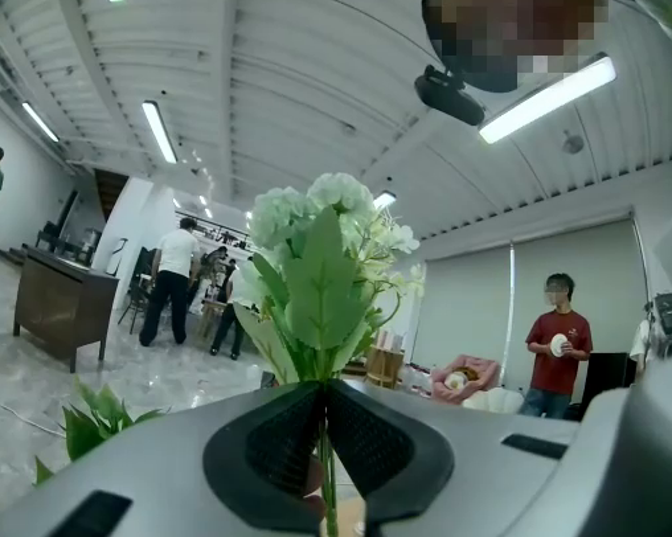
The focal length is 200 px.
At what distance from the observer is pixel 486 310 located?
2533mm

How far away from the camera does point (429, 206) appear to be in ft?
9.328

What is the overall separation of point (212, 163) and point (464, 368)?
4765 millimetres

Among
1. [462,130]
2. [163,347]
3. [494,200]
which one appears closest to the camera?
[462,130]

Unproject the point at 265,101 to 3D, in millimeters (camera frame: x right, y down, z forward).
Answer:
(-696, -1745, 1662)

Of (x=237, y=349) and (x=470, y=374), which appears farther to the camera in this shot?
(x=237, y=349)

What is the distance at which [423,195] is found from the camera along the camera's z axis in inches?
103.65

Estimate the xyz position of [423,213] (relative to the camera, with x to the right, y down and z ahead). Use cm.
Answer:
(140.1, -88.0, 303.2)

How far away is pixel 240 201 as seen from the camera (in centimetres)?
365.3

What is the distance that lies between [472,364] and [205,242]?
6.448 m

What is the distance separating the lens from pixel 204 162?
268.2cm

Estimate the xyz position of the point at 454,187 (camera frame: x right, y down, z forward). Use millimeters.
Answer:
(1529, -1056, 2318)

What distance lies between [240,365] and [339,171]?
9.607 feet

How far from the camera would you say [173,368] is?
1.506 m

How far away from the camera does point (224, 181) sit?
3.167 meters

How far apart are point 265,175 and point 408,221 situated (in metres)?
2.489

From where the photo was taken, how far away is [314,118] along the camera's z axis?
183.3 centimetres

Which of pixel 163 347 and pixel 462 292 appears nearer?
pixel 163 347

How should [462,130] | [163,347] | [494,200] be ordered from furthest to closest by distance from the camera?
[494,200] > [163,347] > [462,130]

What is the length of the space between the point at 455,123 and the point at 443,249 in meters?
2.214

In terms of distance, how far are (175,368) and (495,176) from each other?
409.0cm

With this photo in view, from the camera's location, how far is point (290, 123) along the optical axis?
193.6 cm

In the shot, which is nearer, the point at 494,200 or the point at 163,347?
the point at 163,347
